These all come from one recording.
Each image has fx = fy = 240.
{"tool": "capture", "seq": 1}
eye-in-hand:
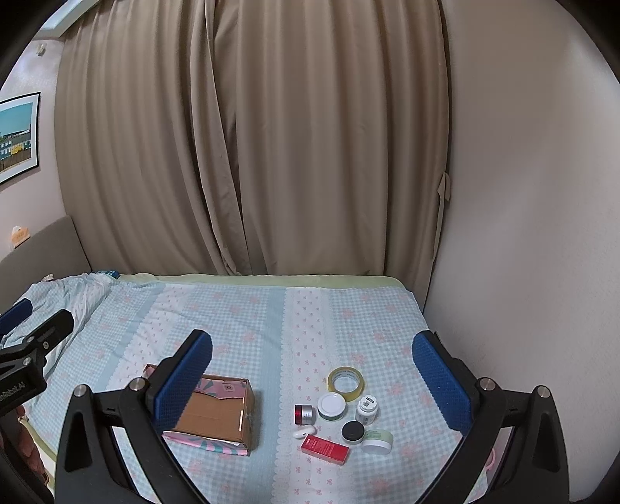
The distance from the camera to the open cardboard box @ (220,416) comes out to 20 in.
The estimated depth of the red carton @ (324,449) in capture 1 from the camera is 16 in.
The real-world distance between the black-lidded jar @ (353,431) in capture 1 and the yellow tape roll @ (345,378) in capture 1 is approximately 7 in.
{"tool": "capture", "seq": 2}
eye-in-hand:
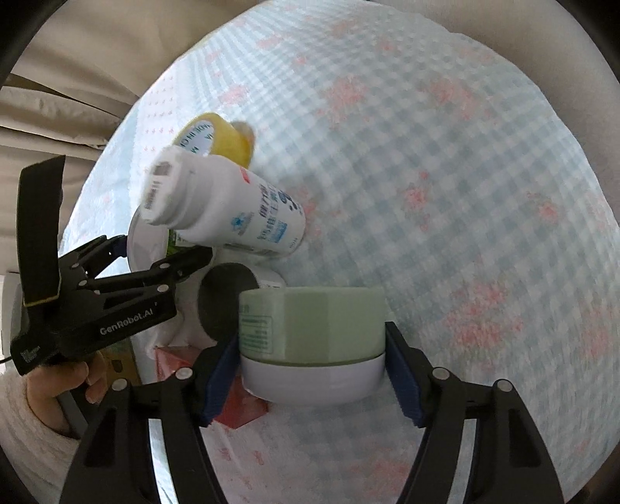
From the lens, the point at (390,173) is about 6 in away.
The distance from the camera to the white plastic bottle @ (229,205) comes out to 4 in.
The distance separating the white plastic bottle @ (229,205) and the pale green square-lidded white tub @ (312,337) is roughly 3 in.
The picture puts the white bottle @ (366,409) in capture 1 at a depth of 19 in.
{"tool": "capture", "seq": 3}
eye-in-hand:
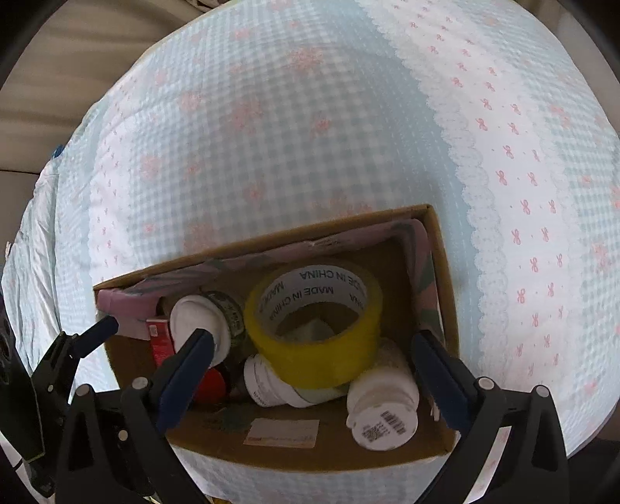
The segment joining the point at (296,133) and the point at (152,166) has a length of 9 in.
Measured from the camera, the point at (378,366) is 6 in away.
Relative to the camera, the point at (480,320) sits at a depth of 7 in.
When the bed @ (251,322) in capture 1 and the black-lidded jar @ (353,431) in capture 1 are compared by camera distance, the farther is the bed.
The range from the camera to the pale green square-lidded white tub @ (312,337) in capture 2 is 3 in.
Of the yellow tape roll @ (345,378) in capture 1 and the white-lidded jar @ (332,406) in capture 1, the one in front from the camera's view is the white-lidded jar.
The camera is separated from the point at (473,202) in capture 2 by 5 in.
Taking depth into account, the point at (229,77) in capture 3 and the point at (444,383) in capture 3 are 15 in apart.
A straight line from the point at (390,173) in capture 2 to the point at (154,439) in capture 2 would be 17 in long.
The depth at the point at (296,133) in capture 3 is 8 in.
